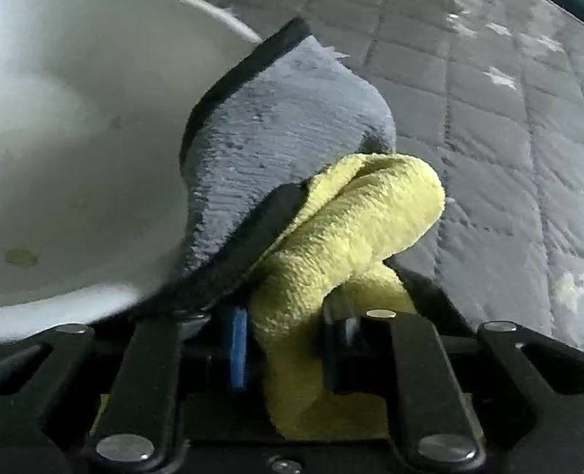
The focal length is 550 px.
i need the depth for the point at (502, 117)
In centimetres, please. 30 cm or so.
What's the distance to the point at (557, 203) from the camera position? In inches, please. I'd estimate 10 in.
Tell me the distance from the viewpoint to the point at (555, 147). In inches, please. The point at (555, 147) sits about 11 in away.
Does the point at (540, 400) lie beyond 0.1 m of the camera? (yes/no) No
